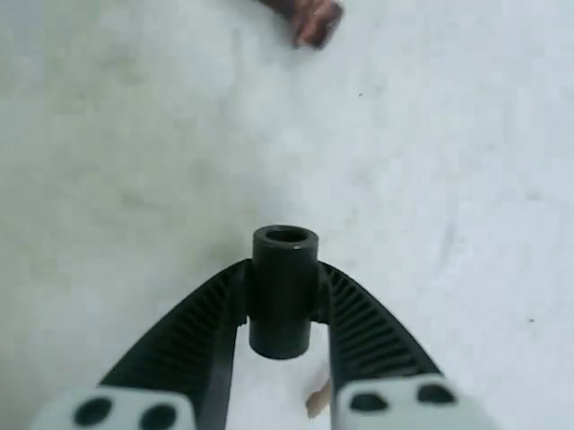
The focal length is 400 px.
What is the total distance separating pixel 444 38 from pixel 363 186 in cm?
6.0

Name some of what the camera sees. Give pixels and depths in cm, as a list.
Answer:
- black sleeve (284, 300): 11.6 cm

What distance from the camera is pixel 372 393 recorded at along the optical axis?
0.254ft

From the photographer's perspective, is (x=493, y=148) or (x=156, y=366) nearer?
(x=156, y=366)

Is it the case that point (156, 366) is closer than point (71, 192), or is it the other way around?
point (156, 366)

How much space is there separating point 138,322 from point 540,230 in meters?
0.155

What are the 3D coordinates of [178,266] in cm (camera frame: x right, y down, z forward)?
(-4.3, 1.9, 14.8)

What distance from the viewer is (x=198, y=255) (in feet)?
0.485

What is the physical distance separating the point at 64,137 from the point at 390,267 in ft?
0.413

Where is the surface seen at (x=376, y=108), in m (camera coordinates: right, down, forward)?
(0.029, -0.039, 0.147)

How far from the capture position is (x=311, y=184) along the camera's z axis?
148 mm

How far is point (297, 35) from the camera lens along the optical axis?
13.7 centimetres

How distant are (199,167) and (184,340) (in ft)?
0.229

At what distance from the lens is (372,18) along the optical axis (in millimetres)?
144

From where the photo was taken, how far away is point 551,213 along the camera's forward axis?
155 mm

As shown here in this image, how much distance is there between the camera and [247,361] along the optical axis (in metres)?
0.153

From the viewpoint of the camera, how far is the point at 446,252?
0.504 feet

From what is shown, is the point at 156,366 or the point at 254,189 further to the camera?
the point at 254,189
